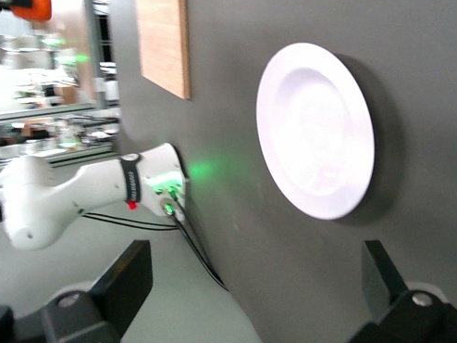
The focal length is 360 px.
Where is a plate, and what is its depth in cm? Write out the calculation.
Position in the image: (316, 137)
Opposite edges: (293, 44), (337, 218)
Size in pixels = sqrt((337 - 293)**2 + (218 - 44)**2) = 179 px
Actual size ~ 21.4 cm
Depth = focal length * actual size / size in pixels = 360 * 21.4 / 179 = 43.0 cm
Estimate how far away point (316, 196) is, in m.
0.455
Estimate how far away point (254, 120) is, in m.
0.608
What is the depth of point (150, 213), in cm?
103.6
